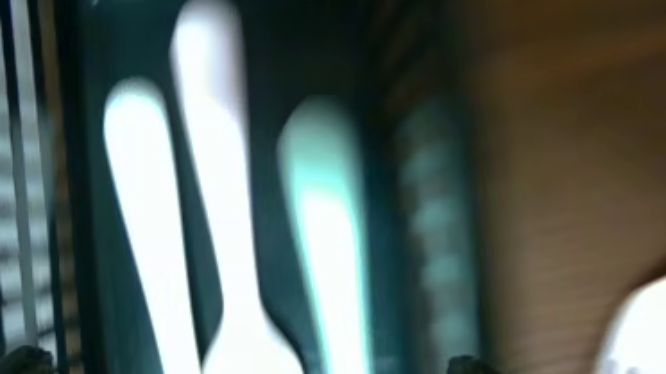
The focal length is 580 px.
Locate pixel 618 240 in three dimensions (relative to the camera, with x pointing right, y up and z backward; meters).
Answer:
(0.091, -0.017, -0.203)

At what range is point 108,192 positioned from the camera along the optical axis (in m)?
0.195

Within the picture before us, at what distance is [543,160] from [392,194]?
5.1 cm

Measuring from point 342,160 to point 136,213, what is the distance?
0.073 metres

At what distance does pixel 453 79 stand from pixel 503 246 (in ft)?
0.189

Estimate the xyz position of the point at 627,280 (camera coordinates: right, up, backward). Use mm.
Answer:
(93, -30, -203)

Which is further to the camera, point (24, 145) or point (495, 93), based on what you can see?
point (495, 93)

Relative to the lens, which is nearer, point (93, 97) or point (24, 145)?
point (24, 145)

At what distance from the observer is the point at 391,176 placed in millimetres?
195

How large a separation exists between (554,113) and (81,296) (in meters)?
0.170

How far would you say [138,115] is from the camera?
7.72 inches

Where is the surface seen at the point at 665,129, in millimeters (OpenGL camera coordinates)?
(106, 19, -204)

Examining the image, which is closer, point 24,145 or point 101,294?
point 24,145

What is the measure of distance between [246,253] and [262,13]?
82mm

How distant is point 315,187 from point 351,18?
0.192 ft

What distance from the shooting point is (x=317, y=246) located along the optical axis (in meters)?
0.191

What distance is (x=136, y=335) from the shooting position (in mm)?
193

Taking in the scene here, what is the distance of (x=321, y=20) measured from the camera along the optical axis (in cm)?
19.8

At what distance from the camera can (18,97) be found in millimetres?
163

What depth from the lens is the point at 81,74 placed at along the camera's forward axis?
0.199 metres

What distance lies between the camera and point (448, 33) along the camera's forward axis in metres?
0.201
